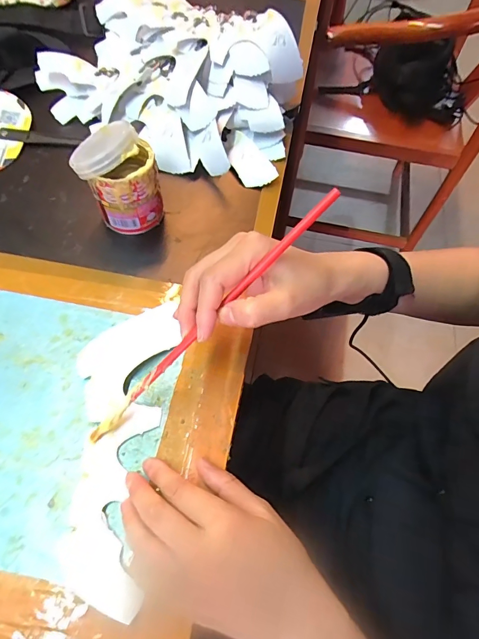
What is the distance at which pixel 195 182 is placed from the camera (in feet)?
1.453

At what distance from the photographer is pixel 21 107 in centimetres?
48.5

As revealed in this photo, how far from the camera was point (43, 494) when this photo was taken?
27.7 cm

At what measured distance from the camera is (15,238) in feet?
1.287

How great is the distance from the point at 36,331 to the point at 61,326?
0.022 metres

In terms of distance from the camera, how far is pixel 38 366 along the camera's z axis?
32.2 centimetres

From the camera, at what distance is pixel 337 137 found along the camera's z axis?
0.978 m

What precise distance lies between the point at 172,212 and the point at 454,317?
31.6 cm

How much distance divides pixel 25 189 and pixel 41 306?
0.163 metres

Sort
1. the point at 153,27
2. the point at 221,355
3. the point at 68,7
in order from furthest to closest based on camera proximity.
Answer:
the point at 68,7
the point at 153,27
the point at 221,355

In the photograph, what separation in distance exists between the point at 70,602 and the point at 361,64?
4.821 feet

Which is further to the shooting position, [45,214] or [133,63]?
[133,63]

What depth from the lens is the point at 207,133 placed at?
1.394ft

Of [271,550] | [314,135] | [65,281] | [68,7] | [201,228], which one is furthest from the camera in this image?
[314,135]

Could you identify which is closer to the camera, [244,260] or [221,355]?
[244,260]

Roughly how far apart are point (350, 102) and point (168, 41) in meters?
0.920

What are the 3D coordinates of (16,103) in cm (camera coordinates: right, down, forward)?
(-28.3, -27.4, 48.5)

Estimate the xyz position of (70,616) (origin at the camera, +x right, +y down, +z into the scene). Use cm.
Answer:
(-10.8, 19.0, 24.5)

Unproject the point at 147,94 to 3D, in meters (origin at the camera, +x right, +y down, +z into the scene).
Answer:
(-0.110, -0.270, 0.457)

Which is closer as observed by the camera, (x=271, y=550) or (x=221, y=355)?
(x=271, y=550)

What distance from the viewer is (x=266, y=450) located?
45.7 cm

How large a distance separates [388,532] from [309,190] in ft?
4.775

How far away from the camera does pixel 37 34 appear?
523 millimetres
